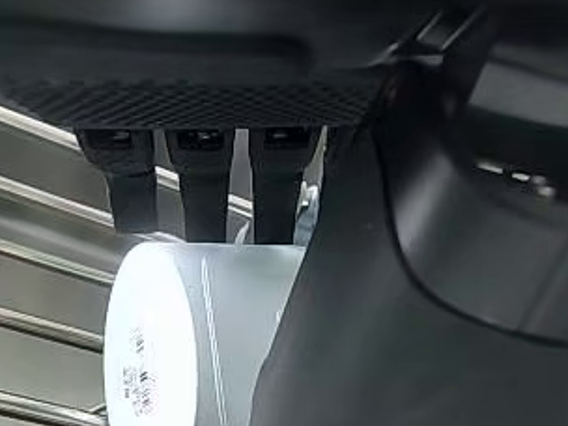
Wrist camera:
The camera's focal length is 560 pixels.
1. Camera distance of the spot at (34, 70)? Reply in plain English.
The spot at (34, 70) is at a depth of 6.2 cm.
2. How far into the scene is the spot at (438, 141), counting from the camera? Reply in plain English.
Along the camera's viewing axis, the spot at (438, 141) is 5.8 cm out.
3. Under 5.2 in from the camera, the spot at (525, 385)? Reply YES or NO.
YES
